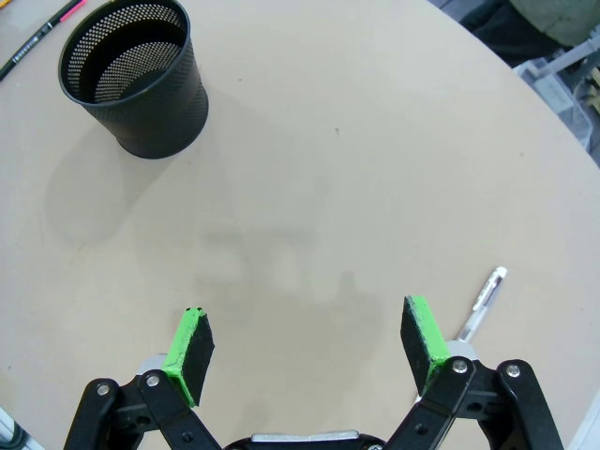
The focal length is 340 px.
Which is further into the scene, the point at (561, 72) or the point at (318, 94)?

The point at (561, 72)

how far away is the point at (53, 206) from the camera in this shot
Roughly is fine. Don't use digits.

Twenty-two centimetres

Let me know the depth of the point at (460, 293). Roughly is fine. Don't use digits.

Twenty-six centimetres

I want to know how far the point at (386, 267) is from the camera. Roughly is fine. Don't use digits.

Twenty-six centimetres

